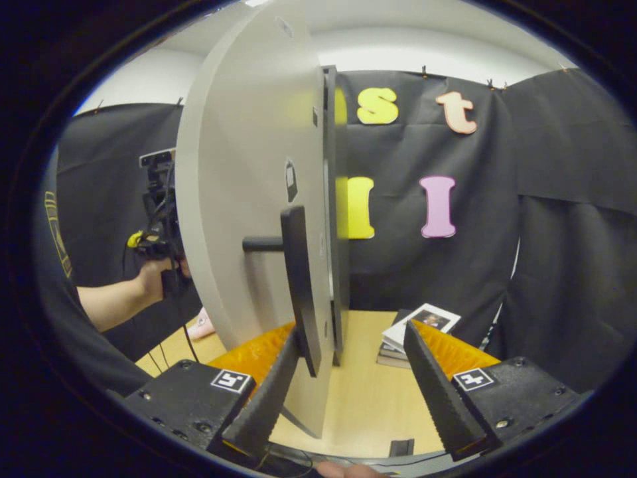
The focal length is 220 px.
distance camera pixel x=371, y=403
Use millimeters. 377
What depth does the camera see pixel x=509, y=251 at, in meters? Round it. 0.68
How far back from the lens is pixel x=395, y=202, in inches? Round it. 31
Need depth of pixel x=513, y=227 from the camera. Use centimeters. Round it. 66
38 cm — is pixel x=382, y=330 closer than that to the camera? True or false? false
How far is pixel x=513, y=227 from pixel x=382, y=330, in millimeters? 787
